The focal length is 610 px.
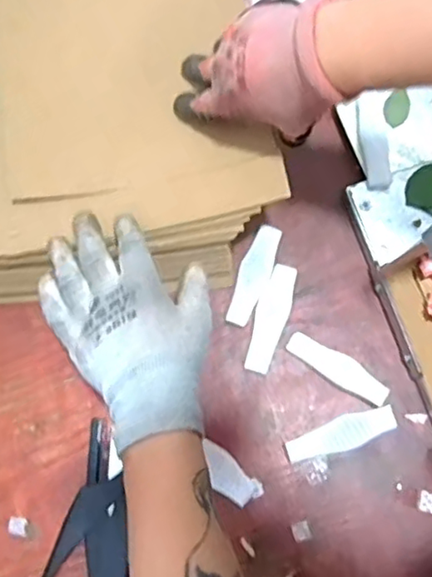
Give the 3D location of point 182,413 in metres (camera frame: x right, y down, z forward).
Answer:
(-0.020, 0.074, 0.375)

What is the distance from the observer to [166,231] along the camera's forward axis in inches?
18.65

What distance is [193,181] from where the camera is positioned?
1.576 feet

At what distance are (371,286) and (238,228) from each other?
14.0 cm

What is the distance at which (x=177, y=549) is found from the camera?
0.350 metres

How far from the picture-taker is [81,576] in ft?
1.601

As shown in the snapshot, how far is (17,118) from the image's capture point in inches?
19.37

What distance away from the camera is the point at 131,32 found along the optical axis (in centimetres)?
51.1

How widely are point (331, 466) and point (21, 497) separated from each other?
25.2 cm

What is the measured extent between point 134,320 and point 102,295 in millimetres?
32

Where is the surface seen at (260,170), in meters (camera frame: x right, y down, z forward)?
(0.035, -0.092, 0.468)

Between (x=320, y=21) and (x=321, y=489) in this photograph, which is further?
(x=321, y=489)

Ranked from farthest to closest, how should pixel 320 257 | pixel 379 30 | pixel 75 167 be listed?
1. pixel 320 257
2. pixel 75 167
3. pixel 379 30

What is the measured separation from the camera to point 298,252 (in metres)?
0.547

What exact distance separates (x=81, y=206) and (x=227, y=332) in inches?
6.37

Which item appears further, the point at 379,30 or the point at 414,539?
the point at 414,539

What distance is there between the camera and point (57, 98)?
497 mm

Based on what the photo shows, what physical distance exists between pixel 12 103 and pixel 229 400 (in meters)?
0.304

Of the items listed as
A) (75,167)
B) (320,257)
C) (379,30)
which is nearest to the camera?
(379,30)

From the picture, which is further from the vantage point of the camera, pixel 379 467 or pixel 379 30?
pixel 379 467

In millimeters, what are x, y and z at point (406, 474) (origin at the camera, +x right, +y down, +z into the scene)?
(154, 148, 502)

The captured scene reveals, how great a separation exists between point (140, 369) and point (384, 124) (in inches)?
12.72

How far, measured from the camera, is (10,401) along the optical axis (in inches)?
20.59
